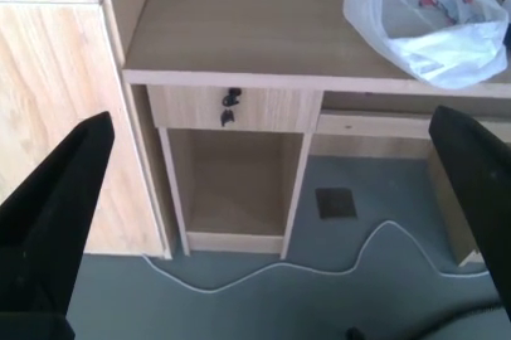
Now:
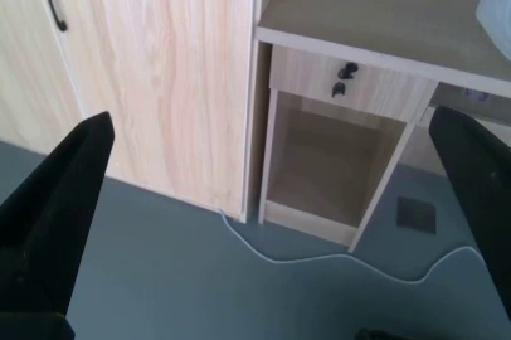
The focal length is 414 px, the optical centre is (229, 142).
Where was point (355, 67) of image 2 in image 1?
[238, 91]
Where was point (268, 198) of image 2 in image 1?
[188, 229]
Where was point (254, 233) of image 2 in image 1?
[183, 267]
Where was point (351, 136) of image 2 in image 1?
[258, 141]
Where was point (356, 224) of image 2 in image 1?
[282, 232]
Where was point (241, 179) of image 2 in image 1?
[153, 221]
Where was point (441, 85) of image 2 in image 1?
[326, 93]
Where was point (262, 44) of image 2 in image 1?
[134, 86]
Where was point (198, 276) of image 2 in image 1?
[132, 332]
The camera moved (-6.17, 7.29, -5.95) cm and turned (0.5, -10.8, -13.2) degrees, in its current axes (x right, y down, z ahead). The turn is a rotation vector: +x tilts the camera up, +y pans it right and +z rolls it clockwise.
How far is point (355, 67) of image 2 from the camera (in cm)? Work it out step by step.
Match in image 1: (238, 91)
Lens distortion: small
Without the rotation = (238, 91) rotated by (-0.5, 10.8, 13.2) degrees = (328, 106)
Shift in y = 106 − 67 = 39 px
Pixels from centre = 106 − 142 = -36 px
Depth = (focal length × move down − pixels from centre × move ahead) / shift = (414 × 7.29 − (-36) × (-5.95)) / 39 = (3018.06 − 214.2) / 39 = 2803.86 / 39 = 71.9 cm
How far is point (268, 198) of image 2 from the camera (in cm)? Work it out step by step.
Match in image 1: (188, 229)
Lens distortion: small
Without the rotation = (188, 229) rotated by (-0.5, 10.8, 13.2) degrees = (246, 230)
Shift in y = 230 − 198 = 32 px
Pixels from centre = 230 − 142 = 88 px
Depth = (focal length × move down − pixels from centre × move ahead) / shift = (414 × 7.29 − 88 × (-5.95)) / 32 = (3018.06 − (-523.6)) / 32 = 3541.66 / 32 = 110.7 cm
